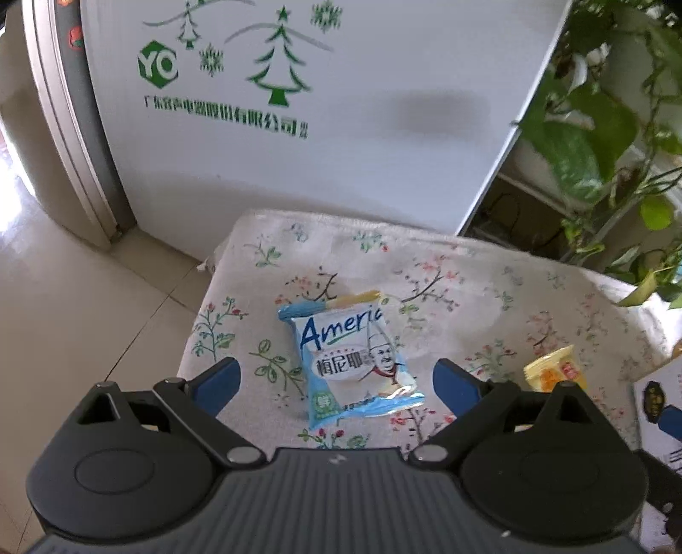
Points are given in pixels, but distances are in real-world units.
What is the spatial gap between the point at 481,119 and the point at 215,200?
31.7 centimetres

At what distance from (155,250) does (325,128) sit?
46.9 centimetres

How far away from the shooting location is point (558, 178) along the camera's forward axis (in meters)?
0.148

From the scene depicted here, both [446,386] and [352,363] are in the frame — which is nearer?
[446,386]

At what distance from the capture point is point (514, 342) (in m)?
0.220

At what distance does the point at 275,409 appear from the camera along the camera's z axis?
0.556 ft

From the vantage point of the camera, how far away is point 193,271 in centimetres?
53.8

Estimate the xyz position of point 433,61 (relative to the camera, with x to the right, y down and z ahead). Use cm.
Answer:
(6.4, -14.9, 16.4)

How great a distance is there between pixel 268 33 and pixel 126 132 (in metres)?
0.285

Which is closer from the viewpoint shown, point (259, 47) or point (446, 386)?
point (446, 386)

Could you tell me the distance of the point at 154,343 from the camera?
1.502 feet

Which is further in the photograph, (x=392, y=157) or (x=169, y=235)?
(x=169, y=235)

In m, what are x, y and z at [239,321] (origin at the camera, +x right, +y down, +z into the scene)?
(-0.064, 0.023, 0.200)

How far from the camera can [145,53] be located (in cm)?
22.1

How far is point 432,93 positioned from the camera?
183 mm

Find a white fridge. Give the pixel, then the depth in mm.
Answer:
(341, 111), 222 mm

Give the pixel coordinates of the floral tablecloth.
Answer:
(460, 298)

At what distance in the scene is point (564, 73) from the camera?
19.6cm

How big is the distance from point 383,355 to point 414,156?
0.154 meters
